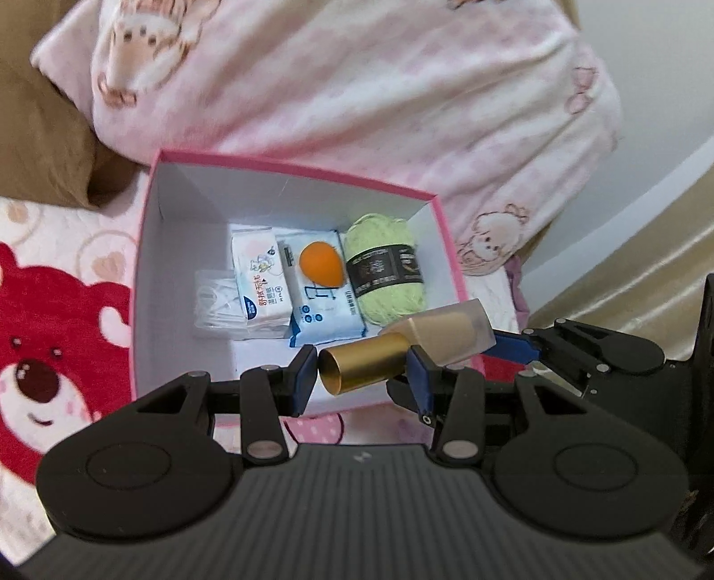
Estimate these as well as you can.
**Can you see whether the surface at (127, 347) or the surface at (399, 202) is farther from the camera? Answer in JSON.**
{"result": "surface at (399, 202)"}

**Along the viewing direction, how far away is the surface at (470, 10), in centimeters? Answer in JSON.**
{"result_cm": 21.8}

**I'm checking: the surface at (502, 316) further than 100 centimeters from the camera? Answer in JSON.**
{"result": false}

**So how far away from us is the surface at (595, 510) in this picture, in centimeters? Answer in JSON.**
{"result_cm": 3.7}

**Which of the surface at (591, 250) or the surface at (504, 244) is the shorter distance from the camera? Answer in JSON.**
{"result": "surface at (504, 244)"}

